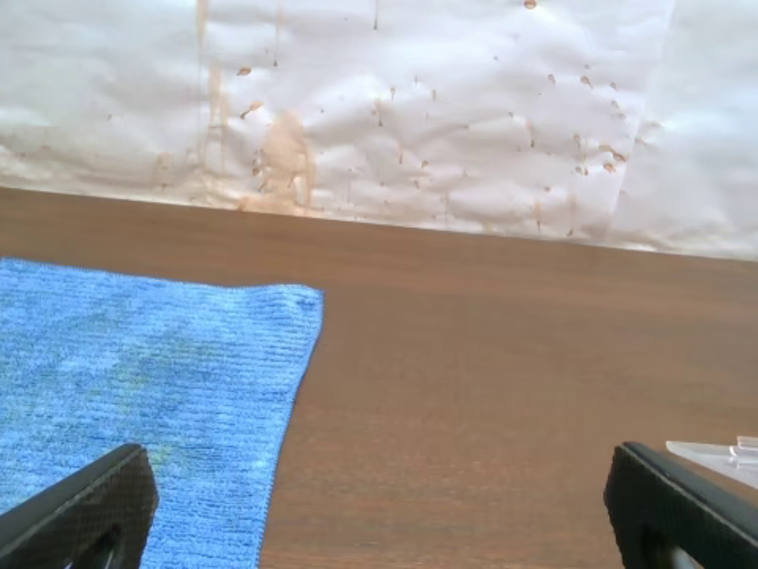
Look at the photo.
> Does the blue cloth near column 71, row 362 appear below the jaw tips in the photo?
no
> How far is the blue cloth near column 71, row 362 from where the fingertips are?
~337mm
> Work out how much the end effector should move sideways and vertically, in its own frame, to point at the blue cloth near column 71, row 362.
left 224mm, down 134mm
